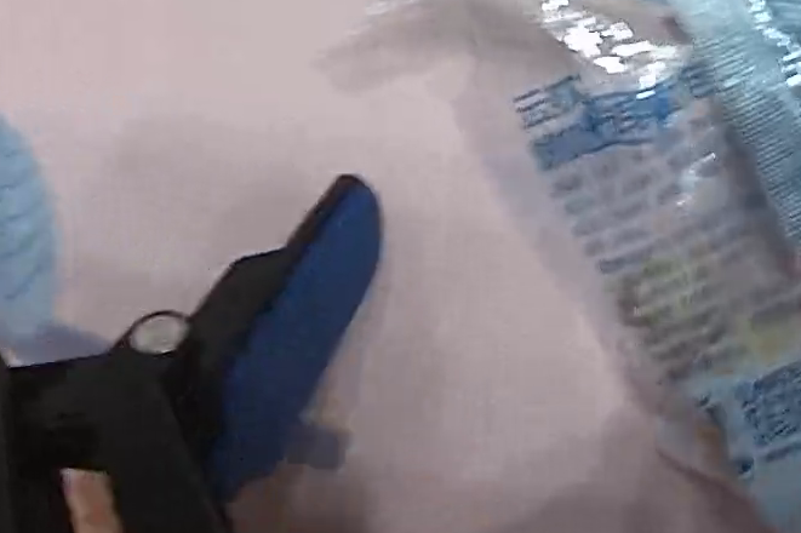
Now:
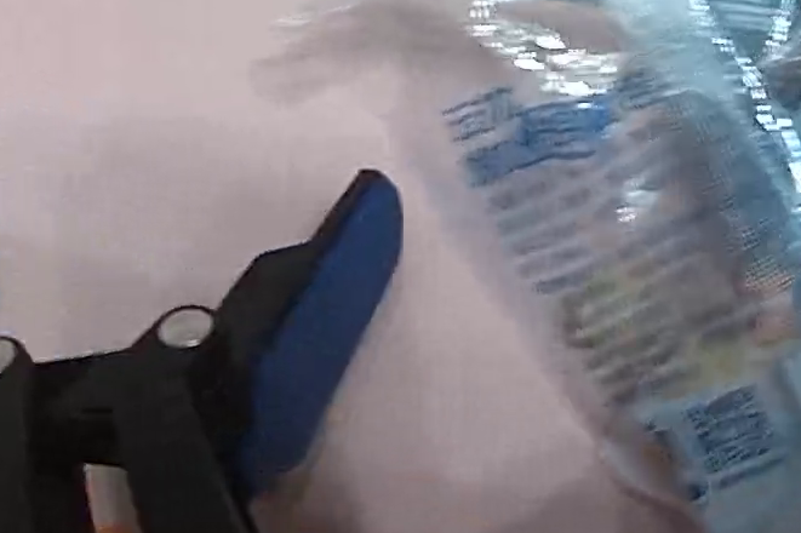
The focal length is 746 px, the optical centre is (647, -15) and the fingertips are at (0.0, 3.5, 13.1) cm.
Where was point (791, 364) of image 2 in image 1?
out of view
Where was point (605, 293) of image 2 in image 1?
[661, 274]
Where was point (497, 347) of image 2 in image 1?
[557, 325]
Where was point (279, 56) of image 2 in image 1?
[348, 46]
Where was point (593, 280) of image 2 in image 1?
[651, 261]
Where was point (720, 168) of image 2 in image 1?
[773, 155]
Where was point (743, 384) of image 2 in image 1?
[791, 361]
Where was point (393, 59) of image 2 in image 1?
[464, 50]
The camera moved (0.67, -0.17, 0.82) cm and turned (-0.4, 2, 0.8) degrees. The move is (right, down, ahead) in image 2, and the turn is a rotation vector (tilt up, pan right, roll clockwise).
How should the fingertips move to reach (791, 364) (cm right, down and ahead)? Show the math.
Match in image 1: out of view, so can't triangulate
Estimated depth ≈ 11.9 cm
Right of the camera ≈ 2.6 cm
Down from the camera ≈ 6.8 cm
From the fingertips = (right, down, depth) - fingertips = (2.6, 6.8, 11.9) - (0.0, 3.5, 13.1) = (2.6, 3.3, -1.2) cm
Would closing now pinch that exact spot? no
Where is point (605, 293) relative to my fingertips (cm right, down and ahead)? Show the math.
Match in image 1: (661, 274)
Lens distortion: too large to triangulate
Estimated depth ≈ 13.2 cm
Right of the camera ≈ -0.8 cm
Down from the camera ≈ 5.8 cm
From the fingertips = (right, down, depth) - fingertips = (-0.8, 5.8, 13.2) - (0.0, 3.5, 13.1) = (-0.8, 2.3, 0.1) cm
Would closing now pinch that exact spot? no
